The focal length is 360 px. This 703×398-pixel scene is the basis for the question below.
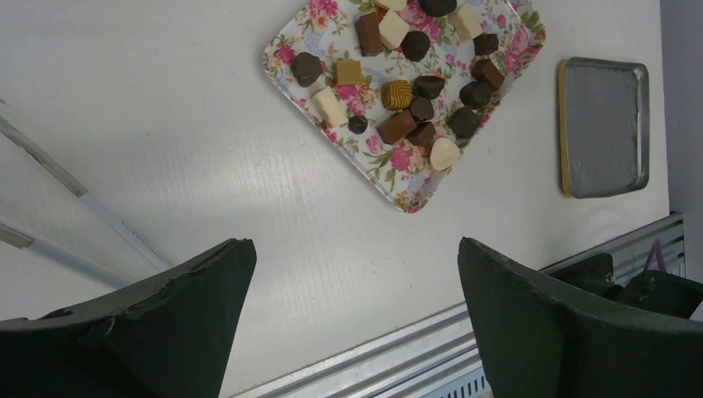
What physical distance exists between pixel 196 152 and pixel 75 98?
0.294ft

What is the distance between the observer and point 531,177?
1.494 feet

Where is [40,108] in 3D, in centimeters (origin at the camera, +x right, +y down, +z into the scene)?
(-22.5, -6.7, 25.4)

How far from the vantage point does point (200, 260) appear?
116 mm

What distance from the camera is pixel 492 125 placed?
42.3 centimetres

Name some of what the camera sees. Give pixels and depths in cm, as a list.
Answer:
- flowered tray (406,203): 37.7 cm

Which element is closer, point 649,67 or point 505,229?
point 505,229

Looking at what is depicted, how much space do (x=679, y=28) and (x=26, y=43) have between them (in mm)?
826

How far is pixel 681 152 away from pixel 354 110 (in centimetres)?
60.8

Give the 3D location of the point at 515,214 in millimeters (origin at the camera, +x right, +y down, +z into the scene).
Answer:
(199, 14, 448)

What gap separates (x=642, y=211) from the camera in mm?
560

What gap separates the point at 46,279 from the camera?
0.261 m

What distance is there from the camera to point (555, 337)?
76 millimetres

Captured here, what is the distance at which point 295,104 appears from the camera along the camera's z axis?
1.023 ft

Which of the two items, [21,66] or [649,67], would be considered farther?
[649,67]

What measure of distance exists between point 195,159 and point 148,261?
90 mm

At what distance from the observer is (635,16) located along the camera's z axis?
1.712ft

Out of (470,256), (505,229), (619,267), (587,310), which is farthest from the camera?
(619,267)
